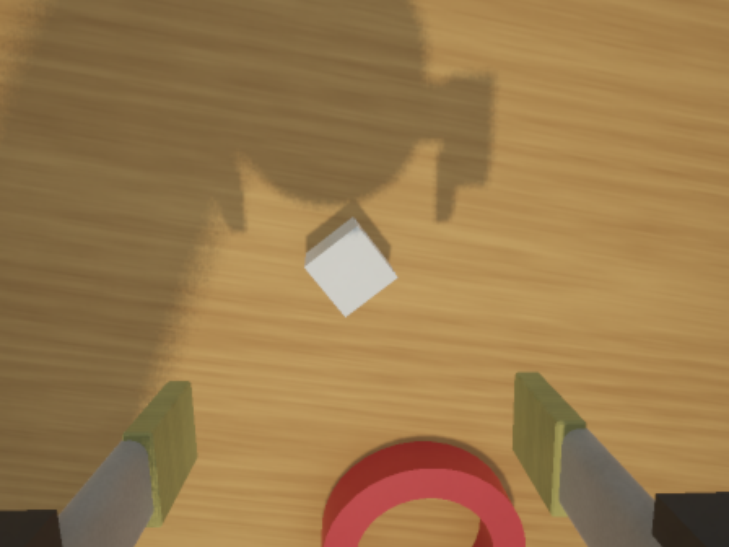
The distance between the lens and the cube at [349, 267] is 22.1 centimeters.
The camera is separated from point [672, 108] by 24.7 centimeters.
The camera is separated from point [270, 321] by 25.6 centimeters.
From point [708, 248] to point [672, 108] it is 7.8 centimeters.
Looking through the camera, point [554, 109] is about 24.2 centimeters away.
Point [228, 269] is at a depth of 24.7 centimeters.
